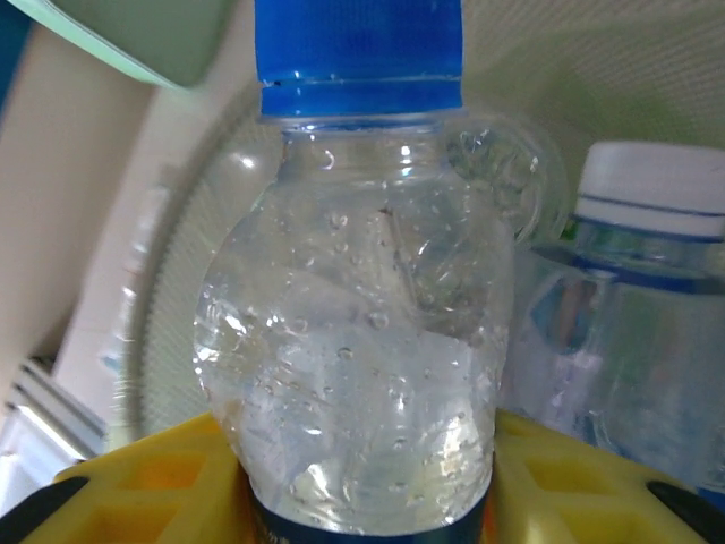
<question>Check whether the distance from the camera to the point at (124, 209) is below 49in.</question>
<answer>Yes</answer>
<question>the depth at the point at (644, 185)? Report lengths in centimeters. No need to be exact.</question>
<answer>I'd estimate 10cm.</answer>
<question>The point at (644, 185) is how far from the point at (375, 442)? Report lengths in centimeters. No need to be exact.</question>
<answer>Somewhere around 8cm.</answer>
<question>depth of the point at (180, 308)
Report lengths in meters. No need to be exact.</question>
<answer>Somewhere near 0.17m.</answer>
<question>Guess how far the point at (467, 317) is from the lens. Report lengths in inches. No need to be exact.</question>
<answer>Looks like 3in.</answer>
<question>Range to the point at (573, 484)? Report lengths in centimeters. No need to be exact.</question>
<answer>It's roughly 7cm from the lens.</answer>
